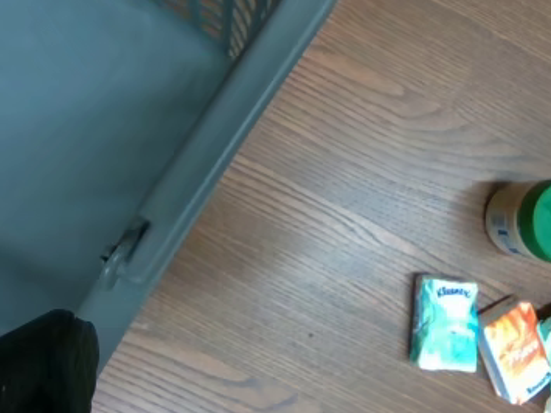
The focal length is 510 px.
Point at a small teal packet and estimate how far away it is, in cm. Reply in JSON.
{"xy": [444, 315], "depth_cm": 41.5}
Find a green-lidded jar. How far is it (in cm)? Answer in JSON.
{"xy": [548, 216], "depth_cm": 37.7}
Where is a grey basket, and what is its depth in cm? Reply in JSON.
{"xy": [72, 20], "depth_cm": 40.0}
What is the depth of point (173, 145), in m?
0.401
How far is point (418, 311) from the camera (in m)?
0.423
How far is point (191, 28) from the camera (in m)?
0.401
